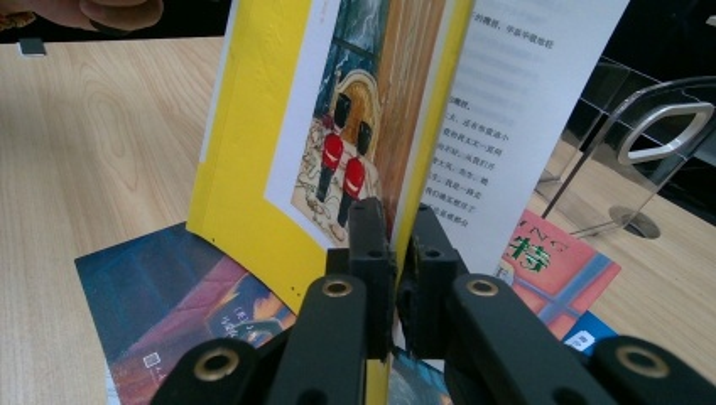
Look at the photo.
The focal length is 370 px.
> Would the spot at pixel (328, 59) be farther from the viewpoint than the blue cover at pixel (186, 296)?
No
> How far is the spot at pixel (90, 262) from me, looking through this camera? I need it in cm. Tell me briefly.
The spot at pixel (90, 262) sits 17.0 cm from the camera.
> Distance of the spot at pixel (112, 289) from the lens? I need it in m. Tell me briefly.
From the lens, the spot at pixel (112, 289) is about 0.161 m away.
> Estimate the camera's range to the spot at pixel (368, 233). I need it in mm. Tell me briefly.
The distance between the lens and the spot at pixel (368, 233) is 80 mm.
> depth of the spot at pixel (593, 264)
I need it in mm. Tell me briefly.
The distance between the lens and the spot at pixel (593, 264) is 207 mm.
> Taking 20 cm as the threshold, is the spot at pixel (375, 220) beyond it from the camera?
No
